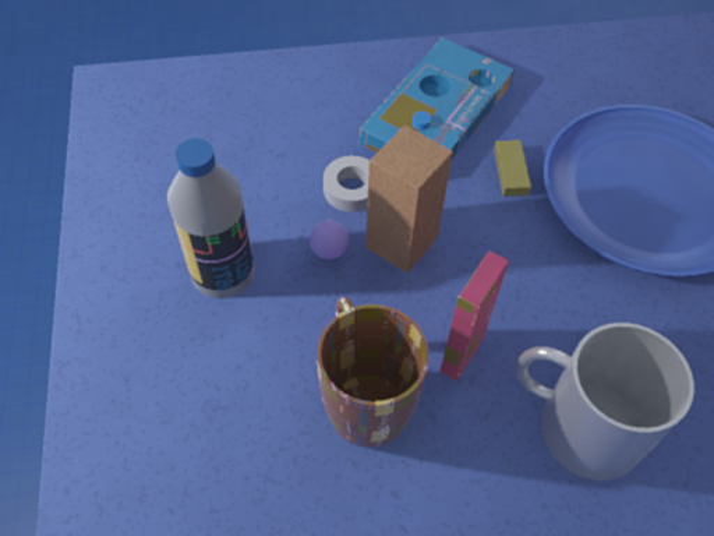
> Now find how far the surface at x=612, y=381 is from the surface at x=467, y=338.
6 inches
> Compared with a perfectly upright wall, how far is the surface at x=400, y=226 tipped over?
0 deg
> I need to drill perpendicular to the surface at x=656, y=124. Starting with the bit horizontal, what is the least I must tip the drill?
68 deg
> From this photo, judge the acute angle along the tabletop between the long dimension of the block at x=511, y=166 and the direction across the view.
87 deg
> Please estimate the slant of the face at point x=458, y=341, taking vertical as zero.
0 deg
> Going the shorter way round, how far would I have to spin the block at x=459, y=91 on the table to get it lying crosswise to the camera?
57 deg
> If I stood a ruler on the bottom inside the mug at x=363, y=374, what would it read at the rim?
4 inches
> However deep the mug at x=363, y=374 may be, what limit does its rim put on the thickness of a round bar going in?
3 inches
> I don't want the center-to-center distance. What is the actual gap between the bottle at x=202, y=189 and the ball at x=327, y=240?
2 inches
